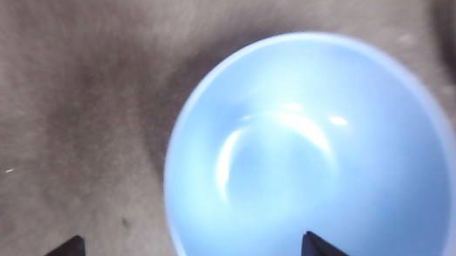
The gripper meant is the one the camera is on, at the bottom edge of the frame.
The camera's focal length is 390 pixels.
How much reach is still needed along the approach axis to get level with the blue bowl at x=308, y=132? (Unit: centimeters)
Approx. 10 cm.

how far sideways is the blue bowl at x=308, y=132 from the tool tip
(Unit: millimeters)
Right by 62 mm.

